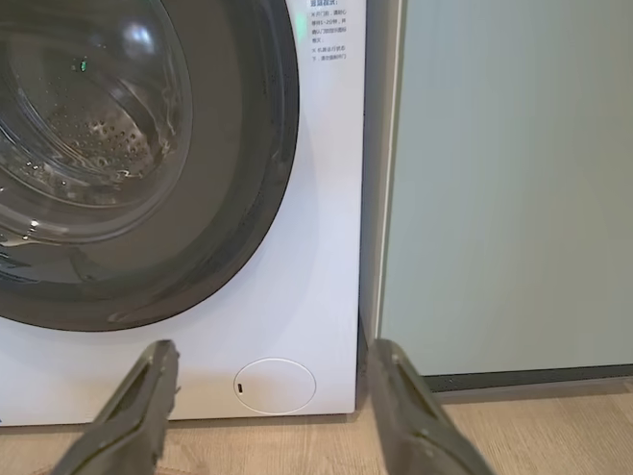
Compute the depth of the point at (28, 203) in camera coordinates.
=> Close to 19.3 in.
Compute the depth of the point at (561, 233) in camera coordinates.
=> Close to 22.2 in.
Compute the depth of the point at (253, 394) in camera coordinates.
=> Close to 25.1 in.
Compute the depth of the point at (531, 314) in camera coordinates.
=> Close to 24.5 in.
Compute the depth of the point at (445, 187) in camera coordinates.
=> Close to 20.4 in.
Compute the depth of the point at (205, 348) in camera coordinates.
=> Close to 23.1 in.
